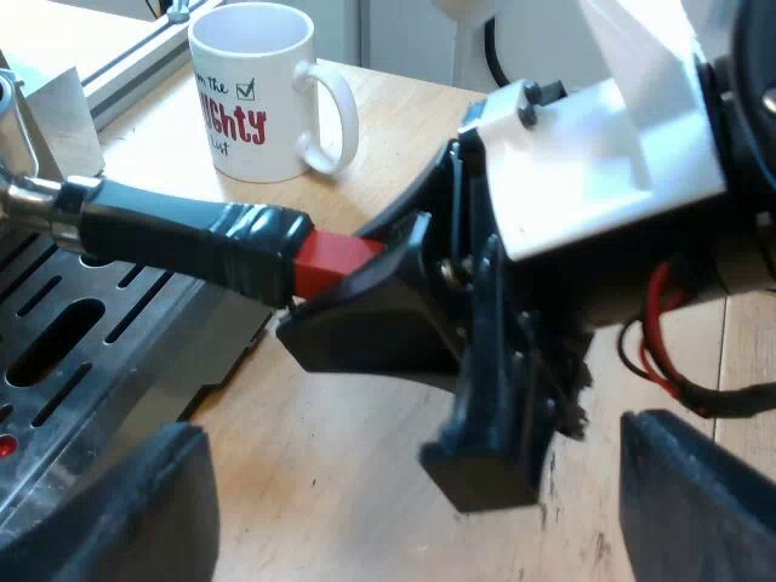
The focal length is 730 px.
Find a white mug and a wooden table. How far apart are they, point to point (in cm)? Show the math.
White mug: pixel (254, 91), depth ~ 46.9 cm
Wooden table: pixel (338, 485), depth ~ 34.8 cm
Offset across the image ~ 23.1 cm
Depth offset = 46.9 - 34.8 = 12.1 cm
Straight-line distance = sqrt(offset across the image**2 + depth offset**2) = sqrt(23.1**2 + 12.1**2) = 26.1 cm
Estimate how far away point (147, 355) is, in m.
0.328
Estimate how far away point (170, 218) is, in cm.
23.3
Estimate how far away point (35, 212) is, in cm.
24.2
